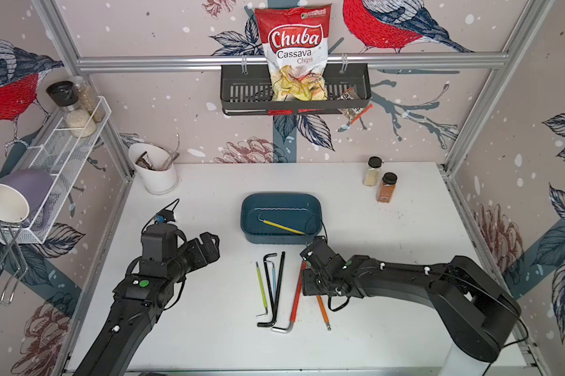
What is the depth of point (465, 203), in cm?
119.1
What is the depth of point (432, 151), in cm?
123.7
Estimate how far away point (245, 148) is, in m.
1.233
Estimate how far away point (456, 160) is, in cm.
122.9
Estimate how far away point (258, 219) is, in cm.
108.7
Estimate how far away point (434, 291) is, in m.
0.491
